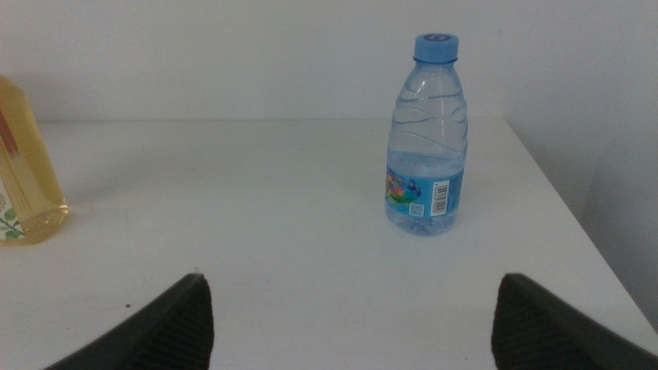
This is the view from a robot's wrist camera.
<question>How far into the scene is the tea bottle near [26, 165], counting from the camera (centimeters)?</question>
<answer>39.5 centimeters</answer>
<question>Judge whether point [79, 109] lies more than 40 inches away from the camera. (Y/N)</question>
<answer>N</answer>
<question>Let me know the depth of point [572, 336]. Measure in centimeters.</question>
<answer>8.5 centimeters</answer>
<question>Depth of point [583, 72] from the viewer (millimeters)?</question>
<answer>587 millimeters</answer>
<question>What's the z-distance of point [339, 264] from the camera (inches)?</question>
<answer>14.8 inches</answer>
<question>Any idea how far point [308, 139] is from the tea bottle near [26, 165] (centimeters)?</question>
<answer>30.5 centimeters</answer>
